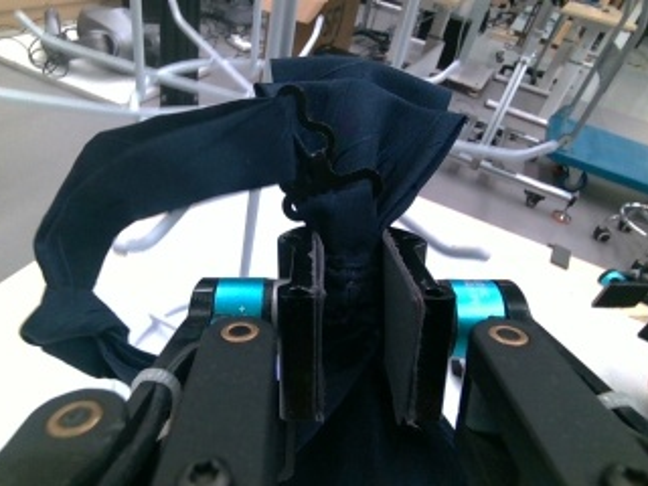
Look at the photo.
Prompt: Looking at this photo, what's the depth of point (300, 383)? I need it in centimetres. Number only.
Response: 8.0

Prompt: Does point (114, 339) appear deeper in the image than point (458, 163)? Return a boolean.
Response: False

Prompt: Checking: how far is point (640, 128) from my camera right now? I need it in centimetres. Number only.
Response: 314.0

Prompt: From where the camera sits, does point (458, 47) lie nearer than point (521, 316)? Return a boolean.
Response: False

